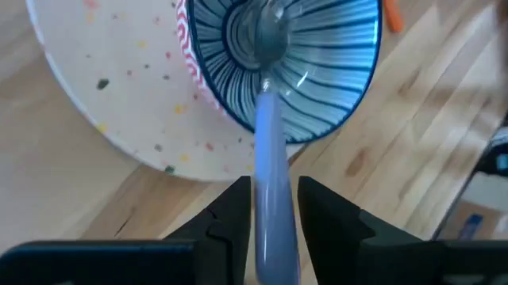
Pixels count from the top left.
**What does the arm have to do, in the gripper's frame, to bring its fingertips to the bowl at [321, 74] (cm)? Use a full sentence.**
Measured from the fingertips in the gripper frame, the bowl at [321, 74] lies 3.1 cm to the right, 4.2 cm up and 7.2 cm forward.

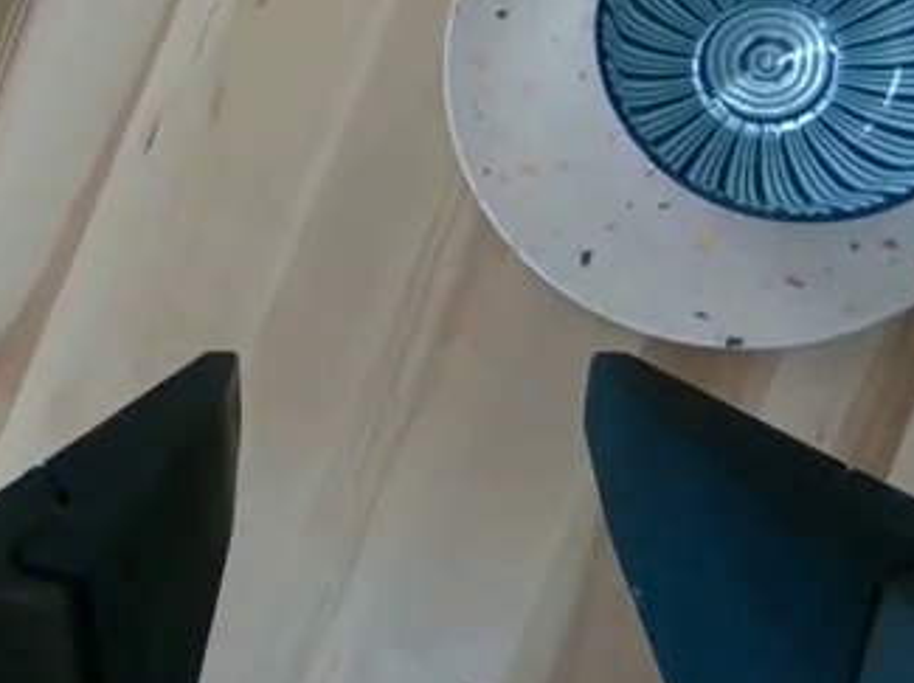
**What does the arm have to do, in the gripper's frame, to bring its fingertips to the bowl at [814, 26] (cm)? Use a full sentence.**
Measured from the fingertips in the gripper frame, the bowl at [814, 26] lies 13.9 cm to the right, 2.1 cm up and 20.3 cm forward.

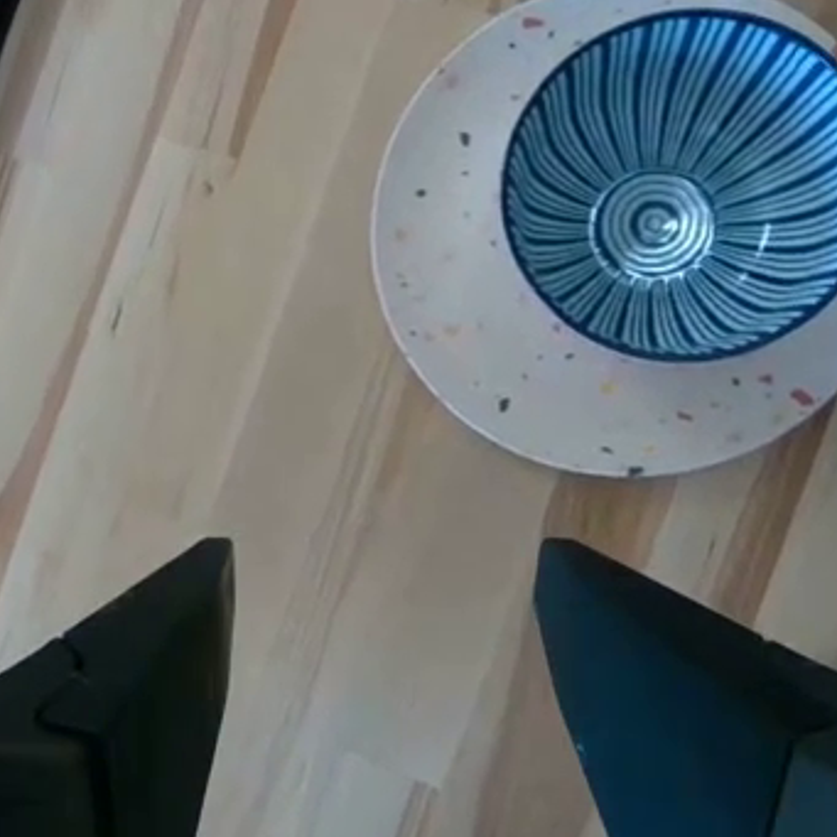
**What does the arm have to do, in the gripper's frame, to bring its fingertips to the bowl at [693, 197] (cm)? Use a full sentence.**
Measured from the fingertips in the gripper frame, the bowl at [693, 197] lies 12.3 cm to the right, 4.1 cm up and 20.8 cm forward.

